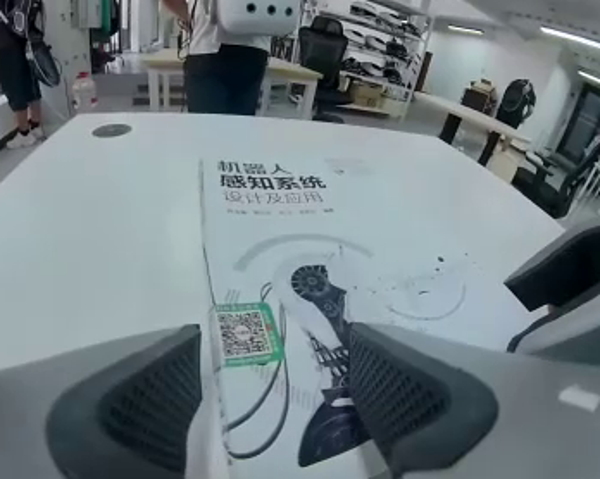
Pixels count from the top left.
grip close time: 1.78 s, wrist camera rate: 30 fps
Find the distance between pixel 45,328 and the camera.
Close to 0.105 metres.

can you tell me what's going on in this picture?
a gripper's two dark-padded fingers are over a white table with a chinese book on it, in a workspace with people and furniture in the background.

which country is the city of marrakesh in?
morocco

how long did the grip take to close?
1.78 s

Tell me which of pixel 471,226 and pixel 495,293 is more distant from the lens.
Pixel 471,226 is deeper.

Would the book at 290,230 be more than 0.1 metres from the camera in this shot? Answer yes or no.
Yes.

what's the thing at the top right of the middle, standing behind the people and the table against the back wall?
a shelving rack

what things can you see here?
a book, a white table, gripper fingers, chairs, desks, a shelving rack, a bottle and a couple of people.

